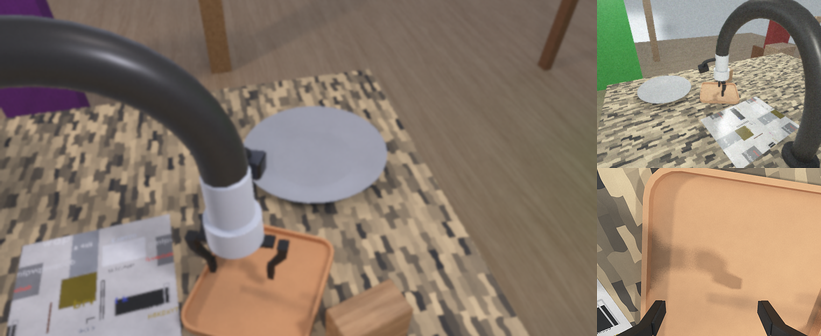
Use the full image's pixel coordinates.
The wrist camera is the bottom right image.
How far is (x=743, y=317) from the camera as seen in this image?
0.153 metres

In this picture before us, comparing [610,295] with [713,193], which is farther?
[610,295]

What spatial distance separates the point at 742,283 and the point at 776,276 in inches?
1.18

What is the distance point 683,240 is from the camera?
0.131m

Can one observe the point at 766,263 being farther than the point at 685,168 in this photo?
Yes

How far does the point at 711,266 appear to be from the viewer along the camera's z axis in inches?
5.42

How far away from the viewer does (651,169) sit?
119mm

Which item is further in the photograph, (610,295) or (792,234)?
(610,295)

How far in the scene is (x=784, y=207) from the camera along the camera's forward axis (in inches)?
4.83

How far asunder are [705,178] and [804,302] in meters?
0.135

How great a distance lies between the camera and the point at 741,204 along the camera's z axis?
0.122m

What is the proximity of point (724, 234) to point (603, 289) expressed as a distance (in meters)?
0.120

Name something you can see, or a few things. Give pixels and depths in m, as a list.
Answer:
- tray [730,251]: 0.134 m

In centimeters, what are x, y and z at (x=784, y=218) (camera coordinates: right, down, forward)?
(5.7, -2.5, 12.5)

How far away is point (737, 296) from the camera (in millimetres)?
146

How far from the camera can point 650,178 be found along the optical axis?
10.9cm

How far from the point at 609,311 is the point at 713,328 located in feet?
0.329

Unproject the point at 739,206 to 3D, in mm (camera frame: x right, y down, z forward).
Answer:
(23, -34, 123)
